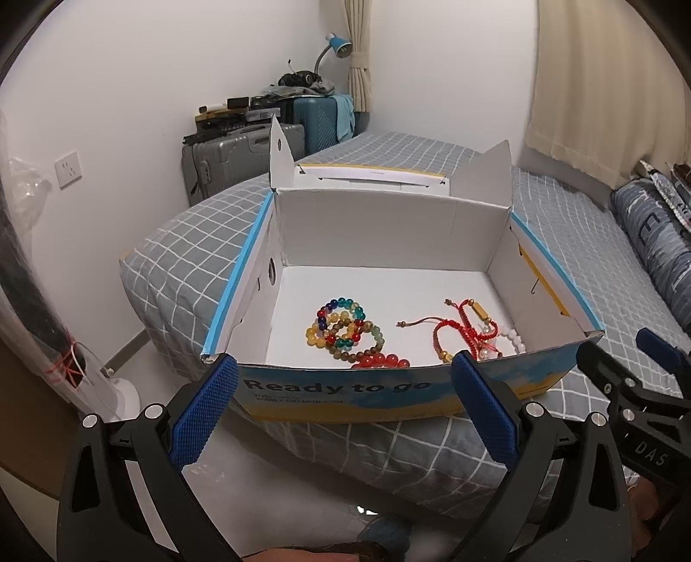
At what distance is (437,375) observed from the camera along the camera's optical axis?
0.500ft

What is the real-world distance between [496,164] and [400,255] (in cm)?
23.4

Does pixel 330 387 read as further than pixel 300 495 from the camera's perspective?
No

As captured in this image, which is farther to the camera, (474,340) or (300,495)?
(300,495)

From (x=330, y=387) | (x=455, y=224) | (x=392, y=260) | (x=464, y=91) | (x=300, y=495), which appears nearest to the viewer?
(x=330, y=387)

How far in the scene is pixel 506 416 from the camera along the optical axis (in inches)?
2.49

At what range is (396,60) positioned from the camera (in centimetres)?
100.2

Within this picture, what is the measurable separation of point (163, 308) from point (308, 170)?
39.4 cm

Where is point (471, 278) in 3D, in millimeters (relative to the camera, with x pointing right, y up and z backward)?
(202, 9, -385)

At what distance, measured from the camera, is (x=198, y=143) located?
0.700 m

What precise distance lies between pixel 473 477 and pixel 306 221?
0.367 metres

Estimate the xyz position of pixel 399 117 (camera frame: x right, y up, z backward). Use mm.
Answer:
(304, 899, -1210)

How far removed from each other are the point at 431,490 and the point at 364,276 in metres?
0.306

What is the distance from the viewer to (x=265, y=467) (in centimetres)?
61.5

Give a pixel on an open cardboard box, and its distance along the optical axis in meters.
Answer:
(346,391), 0.165 meters

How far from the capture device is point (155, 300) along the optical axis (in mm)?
359

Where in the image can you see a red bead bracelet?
(380, 361)

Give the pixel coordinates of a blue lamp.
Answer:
(337, 43)

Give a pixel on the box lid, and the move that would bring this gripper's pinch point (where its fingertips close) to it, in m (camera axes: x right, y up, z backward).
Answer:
(367, 175), offset (0.052, 0.266, -0.403)

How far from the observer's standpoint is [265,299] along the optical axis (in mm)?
286

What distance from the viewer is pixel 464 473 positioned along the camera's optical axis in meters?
0.205
